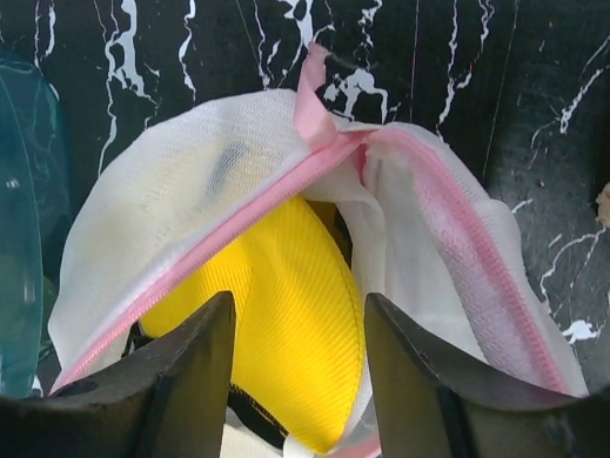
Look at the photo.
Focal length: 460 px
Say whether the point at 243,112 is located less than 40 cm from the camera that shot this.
Yep
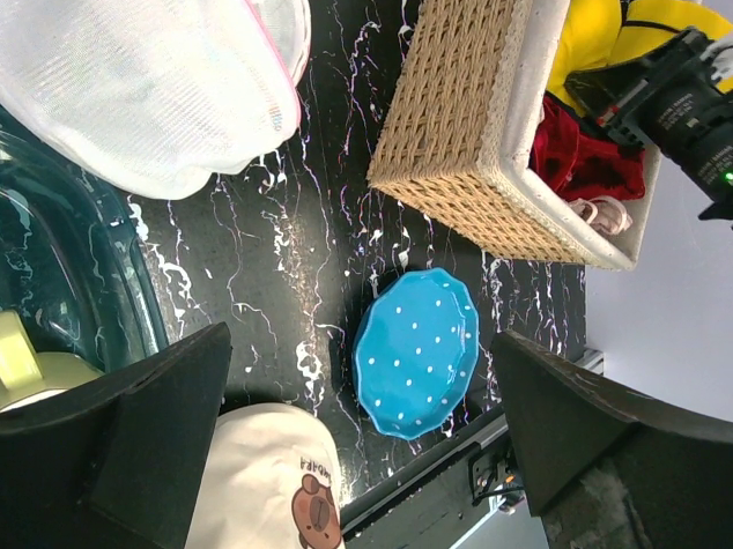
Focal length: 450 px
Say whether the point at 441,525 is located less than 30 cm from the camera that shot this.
Nope
